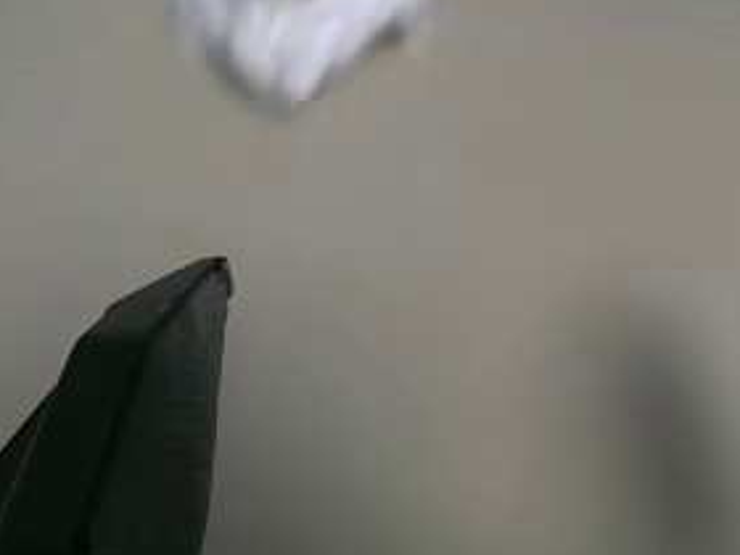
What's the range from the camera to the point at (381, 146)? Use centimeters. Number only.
20.0
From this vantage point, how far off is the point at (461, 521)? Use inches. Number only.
6.2
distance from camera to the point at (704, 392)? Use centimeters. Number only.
16.3
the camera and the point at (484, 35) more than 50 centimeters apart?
no
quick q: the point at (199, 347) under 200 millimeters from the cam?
yes
